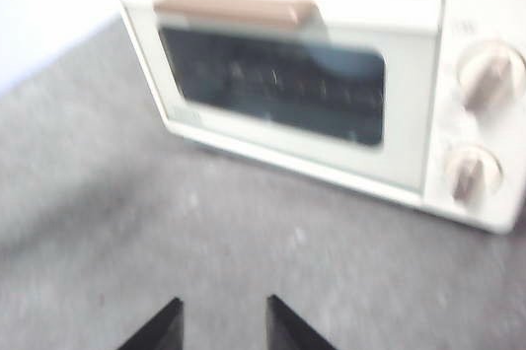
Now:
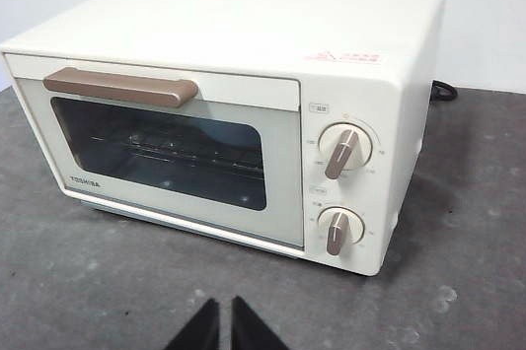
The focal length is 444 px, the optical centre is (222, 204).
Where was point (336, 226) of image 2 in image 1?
[467, 168]
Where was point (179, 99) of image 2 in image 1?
[296, 19]
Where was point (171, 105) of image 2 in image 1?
[287, 25]
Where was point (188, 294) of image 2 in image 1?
[289, 234]
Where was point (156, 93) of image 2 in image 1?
[269, 15]
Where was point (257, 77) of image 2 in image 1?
out of view
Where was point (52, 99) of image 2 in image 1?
[158, 27]
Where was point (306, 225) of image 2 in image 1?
[429, 166]
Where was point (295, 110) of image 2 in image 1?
[433, 32]
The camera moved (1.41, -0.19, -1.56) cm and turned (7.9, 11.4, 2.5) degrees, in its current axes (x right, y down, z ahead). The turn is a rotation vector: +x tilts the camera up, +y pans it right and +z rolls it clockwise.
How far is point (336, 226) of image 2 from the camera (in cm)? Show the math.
Match in image 1: (467, 168)
Lens distortion: small
Corrected for the turn = (467, 168) rotated by (-7.9, -11.4, -2.5) degrees = (361, 222)
Disparity in x = 361 - 336 = 25 px
Pixels from centre = 361 - 222 = 139 px
Depth = (focal length * move right - pixels from centre * move ahead) / disparity = (444 * 1.41 - 139 * (-1.56)) / 25 = (626.04 - (-216.84)) / 25 = 842.88 / 25 = 33.7 cm
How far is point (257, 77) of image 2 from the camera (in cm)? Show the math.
Match in image 1: out of view, so can't triangulate
Depth by eye: about 30.3 cm
